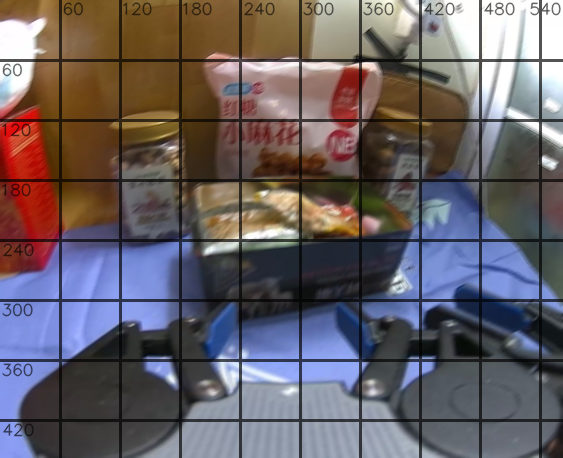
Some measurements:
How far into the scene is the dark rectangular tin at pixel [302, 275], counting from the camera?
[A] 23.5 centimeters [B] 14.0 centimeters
A
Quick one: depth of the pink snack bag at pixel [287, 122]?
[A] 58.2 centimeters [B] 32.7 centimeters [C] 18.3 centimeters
B
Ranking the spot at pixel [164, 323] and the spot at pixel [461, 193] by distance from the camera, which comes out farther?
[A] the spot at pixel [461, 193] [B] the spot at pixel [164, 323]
A
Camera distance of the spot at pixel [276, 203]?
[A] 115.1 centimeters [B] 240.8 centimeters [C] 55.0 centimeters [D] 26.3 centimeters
D
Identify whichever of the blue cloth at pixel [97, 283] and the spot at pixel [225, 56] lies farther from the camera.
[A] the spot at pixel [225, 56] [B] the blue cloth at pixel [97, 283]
A
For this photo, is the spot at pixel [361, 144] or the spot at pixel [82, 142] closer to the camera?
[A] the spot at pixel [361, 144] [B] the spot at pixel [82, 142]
B
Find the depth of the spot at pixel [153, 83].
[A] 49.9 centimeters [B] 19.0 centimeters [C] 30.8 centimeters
C
